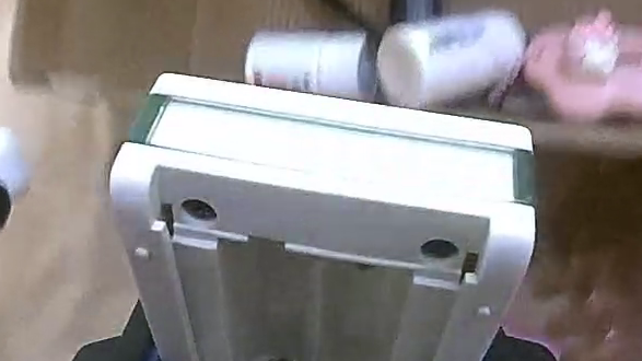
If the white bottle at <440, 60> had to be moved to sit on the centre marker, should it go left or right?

left

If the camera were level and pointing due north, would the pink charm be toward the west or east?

east

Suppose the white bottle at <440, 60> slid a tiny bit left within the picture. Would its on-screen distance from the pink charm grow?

yes

